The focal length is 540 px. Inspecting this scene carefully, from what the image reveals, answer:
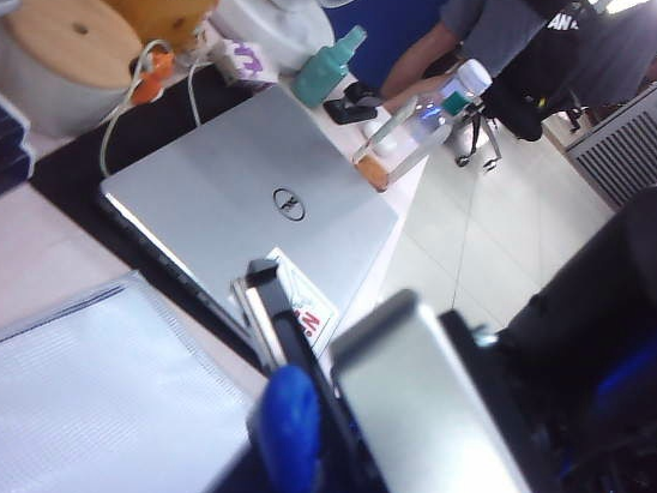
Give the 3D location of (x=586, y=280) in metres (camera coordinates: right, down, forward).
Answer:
(0.082, 0.011, 0.170)

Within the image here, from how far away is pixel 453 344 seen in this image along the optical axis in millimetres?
94

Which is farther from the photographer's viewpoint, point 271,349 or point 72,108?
point 72,108

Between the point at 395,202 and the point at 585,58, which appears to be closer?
the point at 395,202

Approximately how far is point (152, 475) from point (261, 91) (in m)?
0.46

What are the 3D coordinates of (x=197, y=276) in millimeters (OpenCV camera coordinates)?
(-104, 24, 439)

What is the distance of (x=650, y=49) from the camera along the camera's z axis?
221.4cm

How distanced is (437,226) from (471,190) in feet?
2.06

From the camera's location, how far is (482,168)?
3.28 m

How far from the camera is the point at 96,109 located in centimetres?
43.3

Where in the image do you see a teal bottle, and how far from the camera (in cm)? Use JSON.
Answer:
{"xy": [330, 65], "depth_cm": 70.8}

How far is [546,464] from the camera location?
3.54 inches

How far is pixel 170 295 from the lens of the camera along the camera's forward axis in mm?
443

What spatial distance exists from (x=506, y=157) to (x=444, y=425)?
386.6cm

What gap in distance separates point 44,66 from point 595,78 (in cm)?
248.7

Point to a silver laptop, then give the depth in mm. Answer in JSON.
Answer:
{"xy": [253, 202], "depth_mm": 531}

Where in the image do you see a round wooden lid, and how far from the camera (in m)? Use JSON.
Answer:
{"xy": [71, 29], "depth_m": 0.414}

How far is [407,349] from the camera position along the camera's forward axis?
0.09 metres

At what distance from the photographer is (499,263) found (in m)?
2.71

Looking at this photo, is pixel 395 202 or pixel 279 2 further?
pixel 395 202
